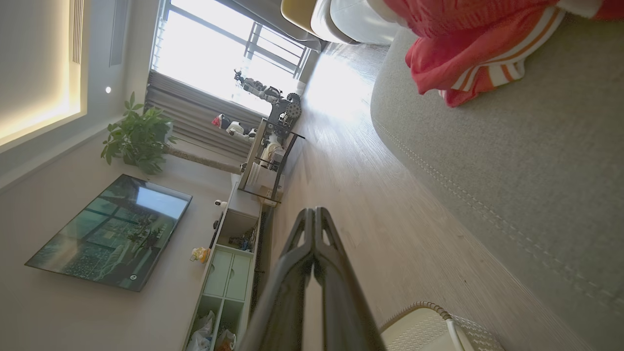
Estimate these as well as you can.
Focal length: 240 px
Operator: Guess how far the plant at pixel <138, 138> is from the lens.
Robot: Depth: 2.864 meters.
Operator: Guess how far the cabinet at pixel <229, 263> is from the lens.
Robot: Depth: 1.846 meters.
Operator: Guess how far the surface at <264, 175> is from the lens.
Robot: Depth: 2.524 meters.
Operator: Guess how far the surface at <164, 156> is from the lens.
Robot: Depth: 3.012 meters.
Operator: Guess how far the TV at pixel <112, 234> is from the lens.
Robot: Depth: 1.977 meters.
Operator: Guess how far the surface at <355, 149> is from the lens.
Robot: Depth: 1.252 meters.
